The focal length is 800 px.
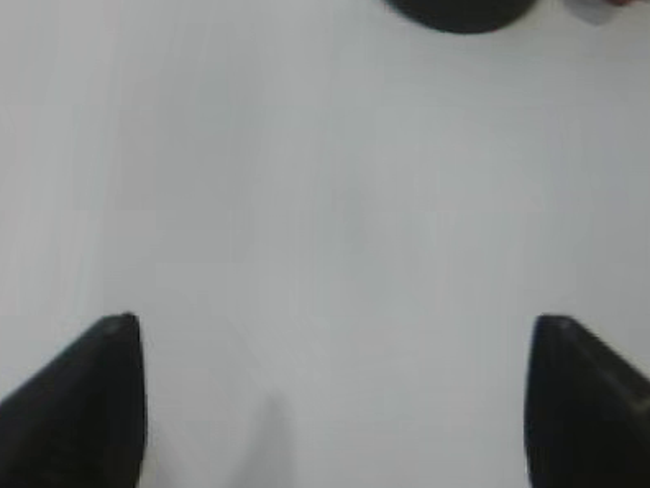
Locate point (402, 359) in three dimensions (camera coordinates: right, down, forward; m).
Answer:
(0.029, 0.043, 0.310)

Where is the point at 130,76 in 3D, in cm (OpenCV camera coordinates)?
(-9.5, -8.1, 38.7)

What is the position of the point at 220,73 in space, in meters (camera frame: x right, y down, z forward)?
(-0.051, -0.083, 0.389)

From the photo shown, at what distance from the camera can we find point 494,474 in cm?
28.9

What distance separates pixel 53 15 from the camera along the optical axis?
409 millimetres

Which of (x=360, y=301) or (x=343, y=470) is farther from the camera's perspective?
(x=360, y=301)

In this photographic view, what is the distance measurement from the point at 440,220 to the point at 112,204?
5.53 inches

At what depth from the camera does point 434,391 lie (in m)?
0.30

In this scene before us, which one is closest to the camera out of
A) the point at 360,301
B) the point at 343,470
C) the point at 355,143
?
the point at 343,470

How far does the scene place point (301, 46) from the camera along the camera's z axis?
15.70 inches

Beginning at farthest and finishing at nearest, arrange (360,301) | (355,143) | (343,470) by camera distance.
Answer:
(355,143), (360,301), (343,470)

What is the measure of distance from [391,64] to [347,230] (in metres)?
0.10

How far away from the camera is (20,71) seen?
38.7 centimetres

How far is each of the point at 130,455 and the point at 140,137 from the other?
0.881 ft

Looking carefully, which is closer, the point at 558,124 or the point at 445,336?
the point at 445,336

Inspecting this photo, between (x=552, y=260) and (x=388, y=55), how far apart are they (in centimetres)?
13.3

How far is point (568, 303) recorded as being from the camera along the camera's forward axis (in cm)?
32.3

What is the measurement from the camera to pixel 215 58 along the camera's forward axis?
1.293 feet

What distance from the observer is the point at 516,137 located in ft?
1.21

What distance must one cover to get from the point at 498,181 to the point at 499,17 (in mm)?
97

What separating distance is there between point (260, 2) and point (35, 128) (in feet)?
0.44

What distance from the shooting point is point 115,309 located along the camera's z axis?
31.9 centimetres

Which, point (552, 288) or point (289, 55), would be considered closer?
point (552, 288)
